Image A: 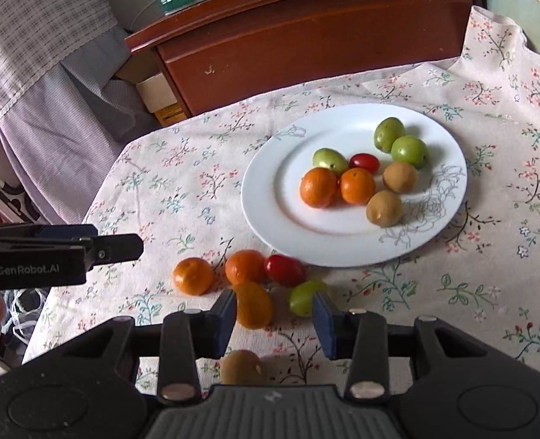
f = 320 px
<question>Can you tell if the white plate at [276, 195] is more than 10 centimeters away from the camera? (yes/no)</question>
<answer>yes</answer>
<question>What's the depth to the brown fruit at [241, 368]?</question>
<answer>around 18.2 centimeters</answer>
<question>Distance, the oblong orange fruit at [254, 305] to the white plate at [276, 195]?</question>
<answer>around 11.9 centimeters</answer>
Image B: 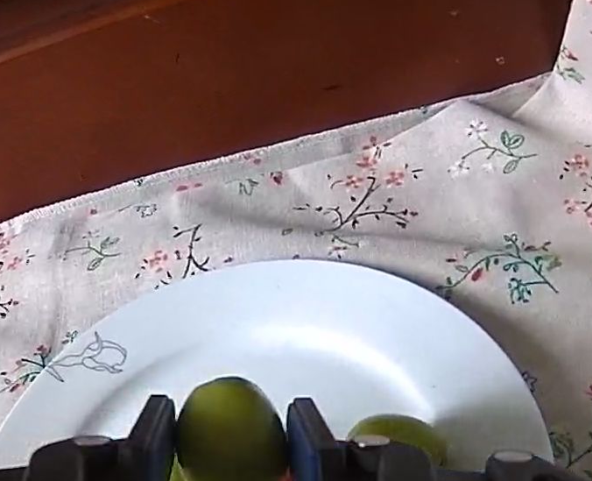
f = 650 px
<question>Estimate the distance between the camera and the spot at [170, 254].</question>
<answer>around 29.9 centimeters</answer>
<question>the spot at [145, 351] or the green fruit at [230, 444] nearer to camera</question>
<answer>the green fruit at [230, 444]</answer>
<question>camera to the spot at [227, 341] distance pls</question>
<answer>around 25.5 centimeters</answer>
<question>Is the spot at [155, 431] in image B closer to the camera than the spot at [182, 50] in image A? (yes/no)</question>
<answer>yes</answer>
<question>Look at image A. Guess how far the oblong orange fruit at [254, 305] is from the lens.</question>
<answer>around 20.5 centimeters</answer>
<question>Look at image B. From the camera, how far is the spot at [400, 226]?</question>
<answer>around 29.1 centimeters</answer>
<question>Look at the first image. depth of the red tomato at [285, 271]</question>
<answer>around 22.2 centimeters</answer>
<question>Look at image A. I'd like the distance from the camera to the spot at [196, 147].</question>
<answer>around 41.8 centimeters</answer>
